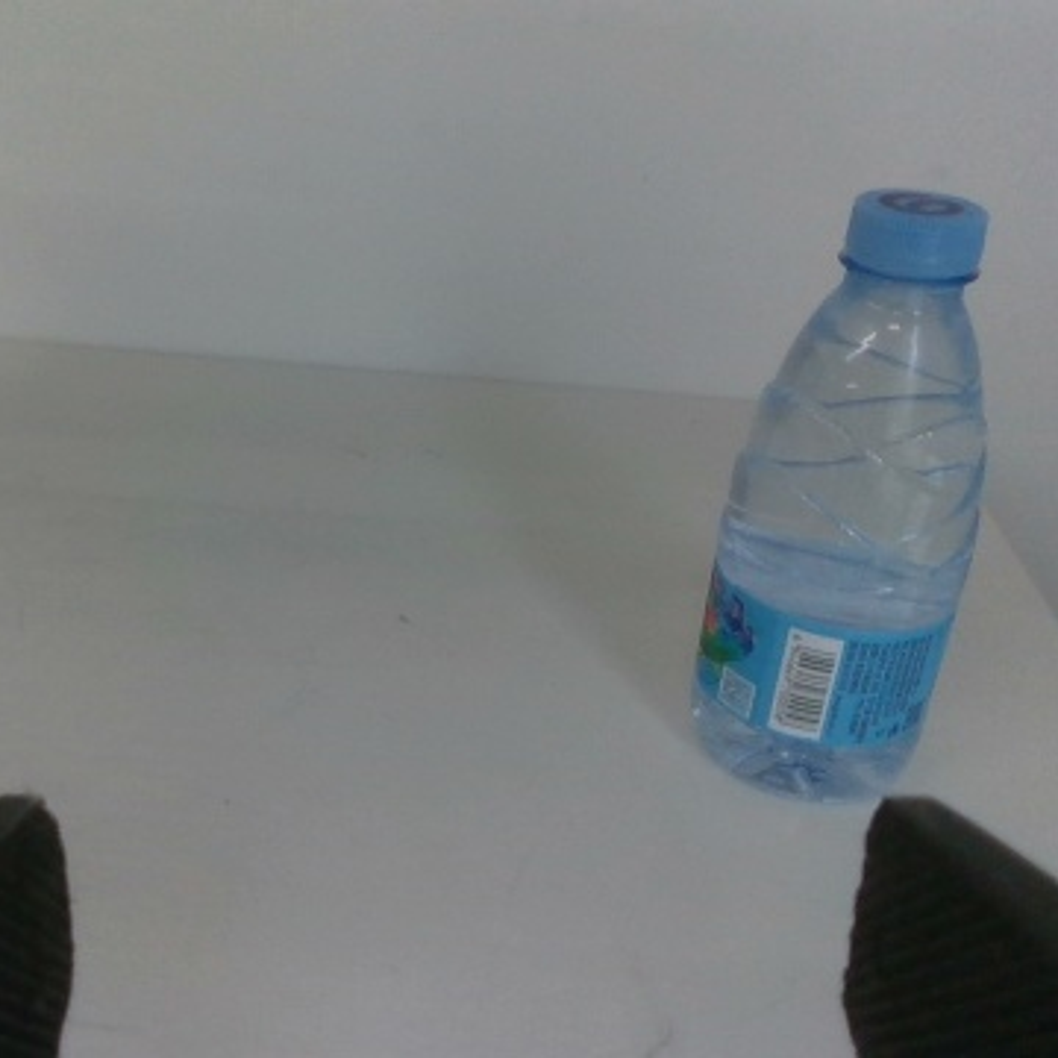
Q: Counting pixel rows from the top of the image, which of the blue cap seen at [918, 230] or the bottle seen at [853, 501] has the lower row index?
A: the blue cap
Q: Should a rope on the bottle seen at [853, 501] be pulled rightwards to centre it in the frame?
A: no
